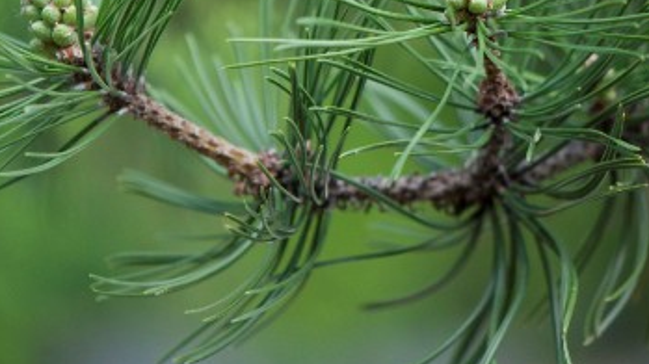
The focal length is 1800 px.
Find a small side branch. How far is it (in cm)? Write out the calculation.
Position in the image: (367, 188)
Edge pixels: (106, 103), (594, 158)
Apparent size = sqrt((594 - 106)^2 + (158 - 103)^2) = 491 px
Physical size: about 10.0 cm
Distance from the camera = focal length * physical size / apparent size = 1800 * 10.0 / 491 = 36.7 cm
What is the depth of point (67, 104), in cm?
34.3
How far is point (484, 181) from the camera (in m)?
0.373
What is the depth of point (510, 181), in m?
0.375
